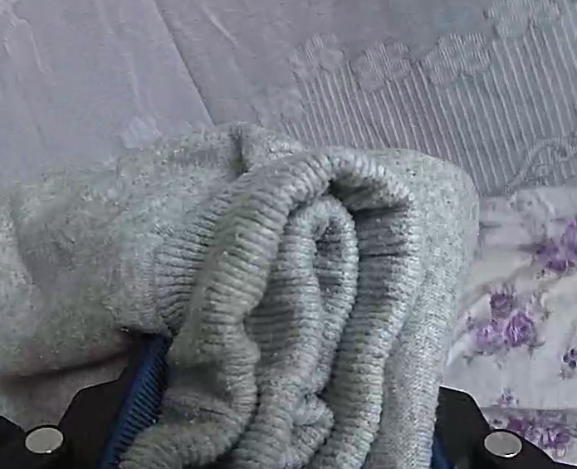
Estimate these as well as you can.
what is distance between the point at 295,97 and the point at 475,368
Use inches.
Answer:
A string stretched from the point at 295,97 to the point at 475,368 would measure 10.6 in.
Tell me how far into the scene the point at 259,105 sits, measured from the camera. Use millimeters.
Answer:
From where the picture was taken, the point at 259,105 is about 456 mm away.
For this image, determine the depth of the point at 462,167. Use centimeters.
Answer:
Seen from the camera, the point at 462,167 lies at a depth of 37.2 cm.
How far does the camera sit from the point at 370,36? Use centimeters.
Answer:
From the lens, the point at 370,36 is about 37.6 cm away.
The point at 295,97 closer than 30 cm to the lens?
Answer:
no
